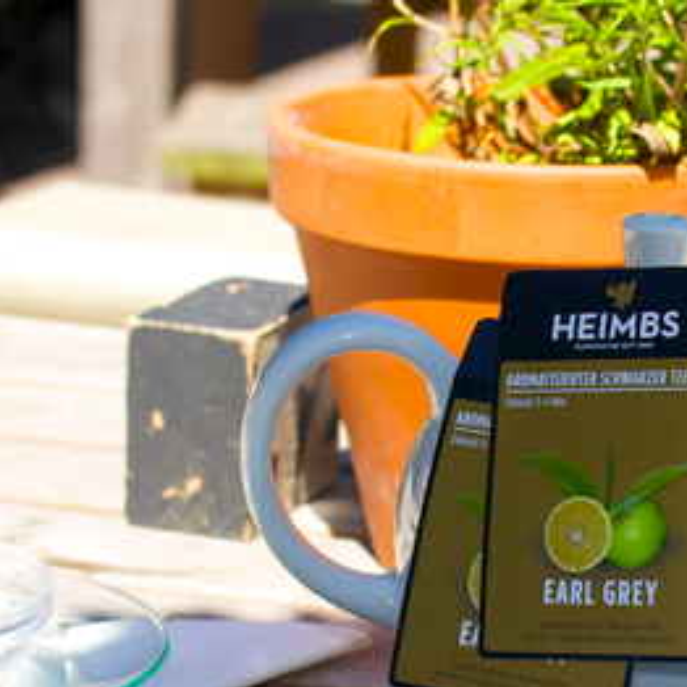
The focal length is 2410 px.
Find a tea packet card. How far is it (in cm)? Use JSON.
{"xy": [465, 567], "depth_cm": 61.6}
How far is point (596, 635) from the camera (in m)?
0.60
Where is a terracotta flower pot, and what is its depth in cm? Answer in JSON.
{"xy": [473, 239], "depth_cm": 66.3}
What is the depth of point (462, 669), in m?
0.61
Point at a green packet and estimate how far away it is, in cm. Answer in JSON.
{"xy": [612, 465], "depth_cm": 60.4}
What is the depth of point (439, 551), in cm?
61.8
